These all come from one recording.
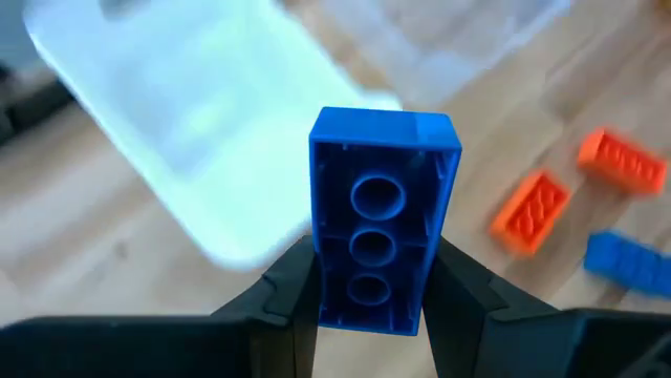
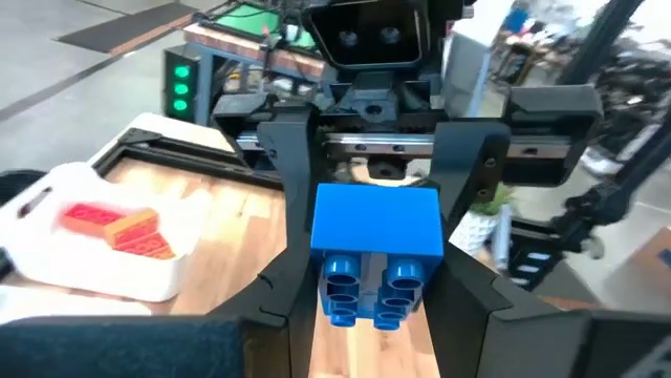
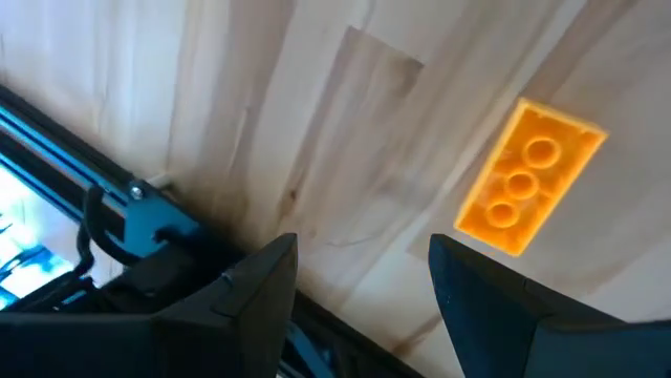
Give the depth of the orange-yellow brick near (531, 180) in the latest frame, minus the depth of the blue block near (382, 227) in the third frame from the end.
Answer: 61 mm
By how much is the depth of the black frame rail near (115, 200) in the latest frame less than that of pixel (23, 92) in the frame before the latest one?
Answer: 1792 mm
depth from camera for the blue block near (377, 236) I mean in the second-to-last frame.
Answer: 88 mm
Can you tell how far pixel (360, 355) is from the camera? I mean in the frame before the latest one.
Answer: 426 mm
